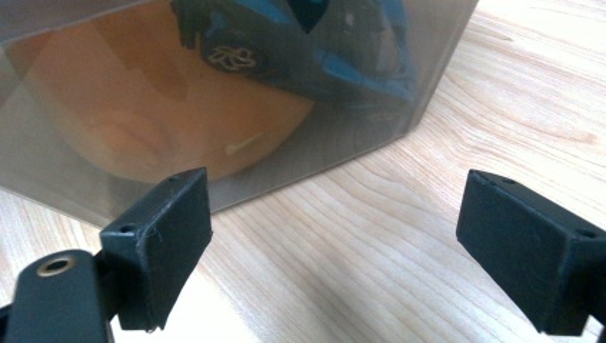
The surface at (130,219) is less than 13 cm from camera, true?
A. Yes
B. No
A.
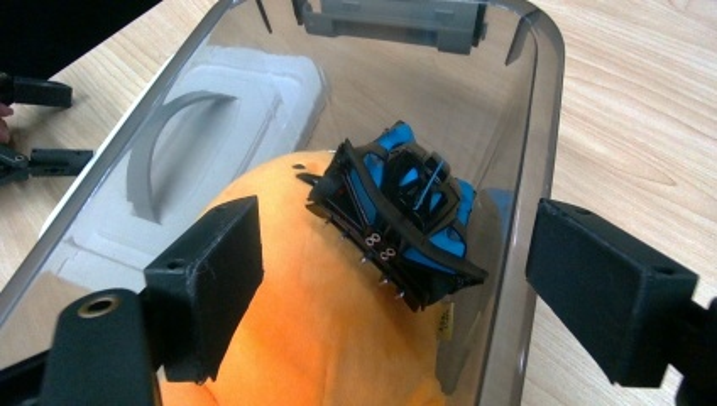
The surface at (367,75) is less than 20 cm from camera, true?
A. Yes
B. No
B.
